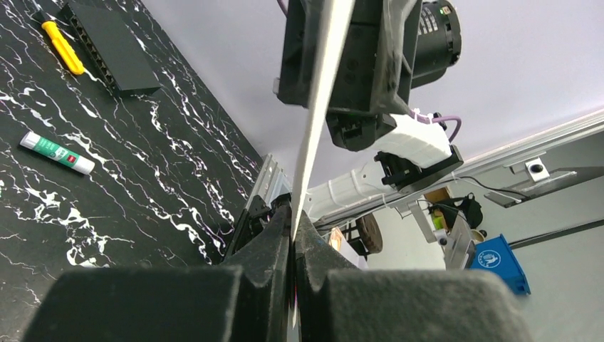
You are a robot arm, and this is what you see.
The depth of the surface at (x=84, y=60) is 501mm.
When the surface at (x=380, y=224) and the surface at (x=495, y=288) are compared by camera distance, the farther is the surface at (x=380, y=224).
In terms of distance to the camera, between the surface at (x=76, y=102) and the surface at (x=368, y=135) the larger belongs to the surface at (x=76, y=102).
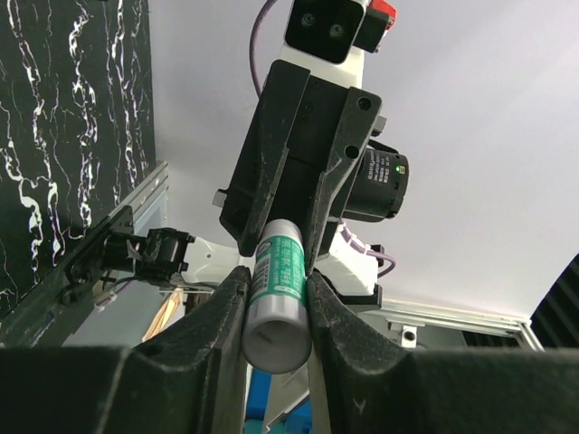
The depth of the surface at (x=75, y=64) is 494mm.
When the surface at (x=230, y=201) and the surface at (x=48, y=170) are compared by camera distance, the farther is the surface at (x=48, y=170).
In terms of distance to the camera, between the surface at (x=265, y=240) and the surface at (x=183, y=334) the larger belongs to the surface at (x=265, y=240).
